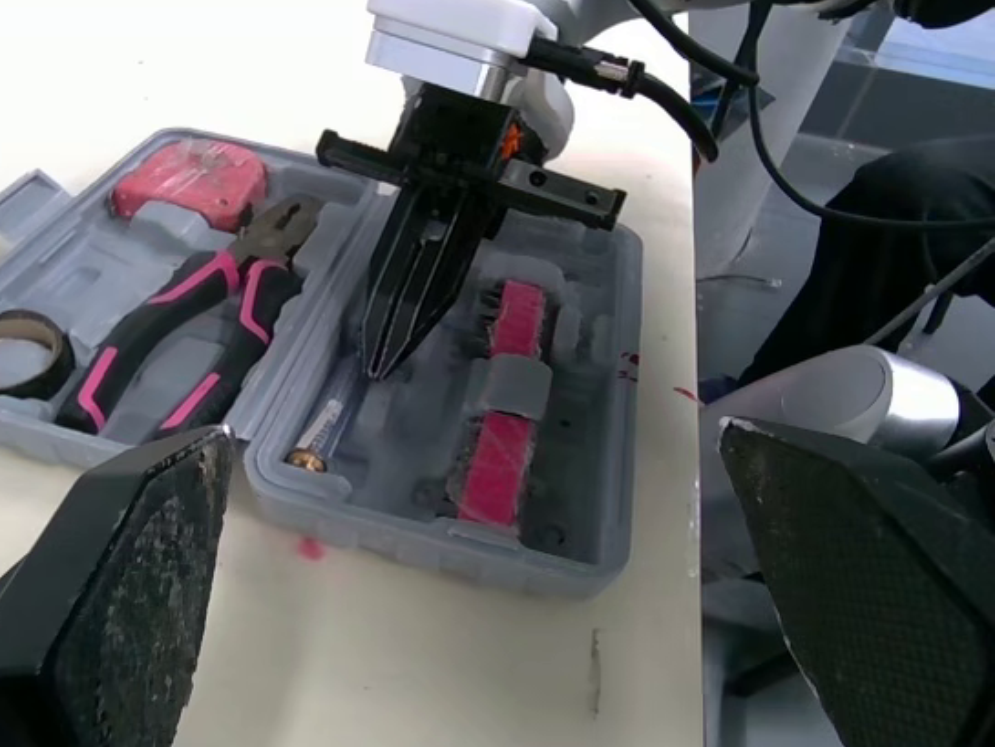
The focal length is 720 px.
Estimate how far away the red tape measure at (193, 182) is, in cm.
31.5
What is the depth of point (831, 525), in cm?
7.8
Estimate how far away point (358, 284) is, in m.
0.280
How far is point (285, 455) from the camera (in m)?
0.221
